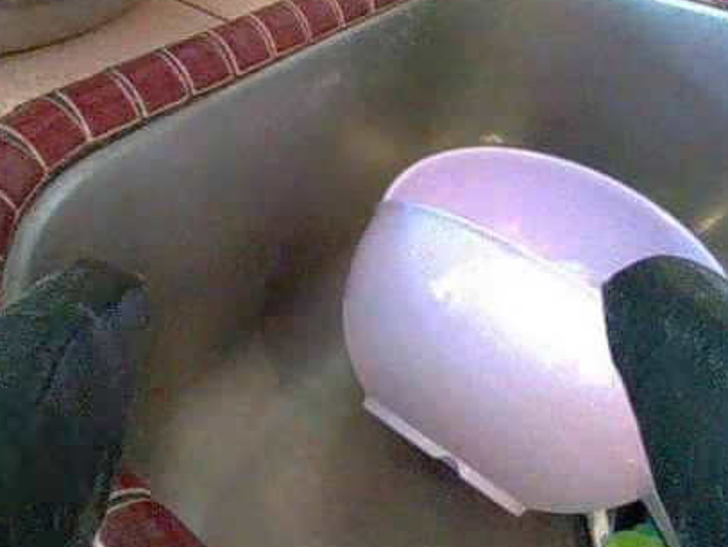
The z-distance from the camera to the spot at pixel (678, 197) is 345 mm.
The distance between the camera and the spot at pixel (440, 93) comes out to 327 mm.
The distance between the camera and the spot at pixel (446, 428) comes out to 239 mm.
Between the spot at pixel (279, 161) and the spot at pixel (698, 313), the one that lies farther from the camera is the spot at pixel (279, 161).
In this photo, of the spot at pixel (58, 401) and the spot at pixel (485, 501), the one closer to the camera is the spot at pixel (58, 401).
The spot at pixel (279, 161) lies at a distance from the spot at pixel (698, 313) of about 197 mm.
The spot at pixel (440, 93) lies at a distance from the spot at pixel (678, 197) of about 124 mm.
